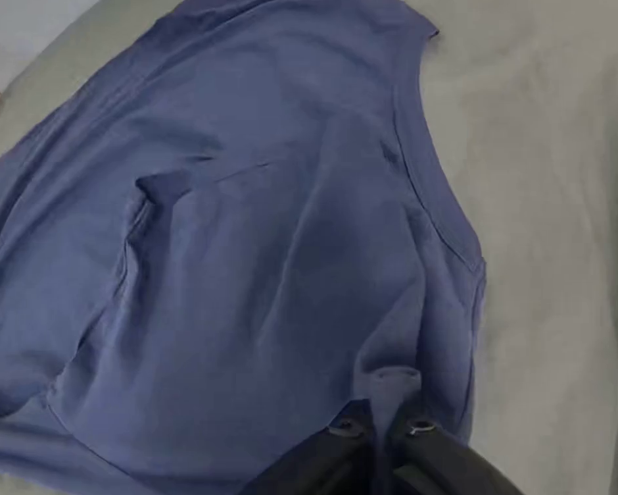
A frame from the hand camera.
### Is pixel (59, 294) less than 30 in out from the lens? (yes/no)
Yes.

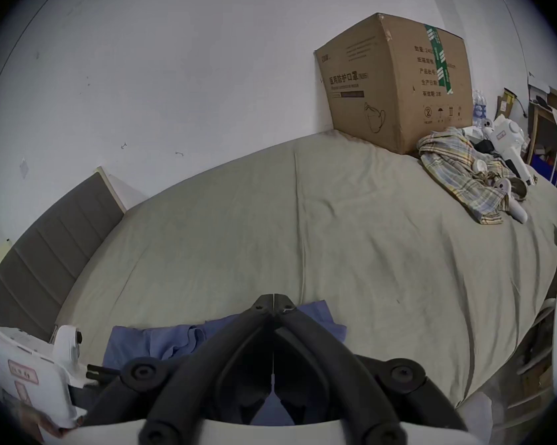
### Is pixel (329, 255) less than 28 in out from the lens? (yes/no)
Yes.

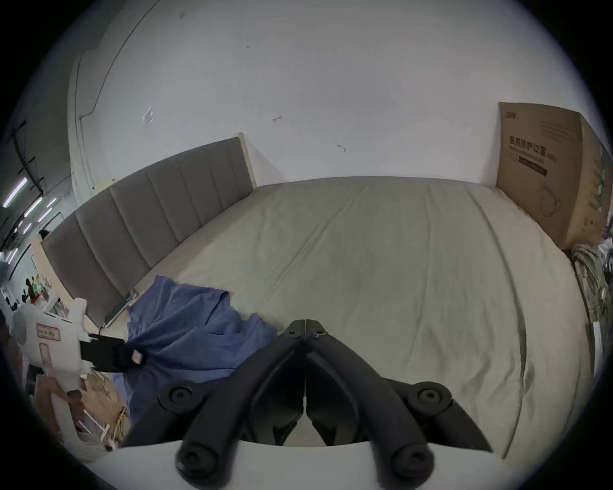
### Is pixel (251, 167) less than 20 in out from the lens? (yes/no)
No.

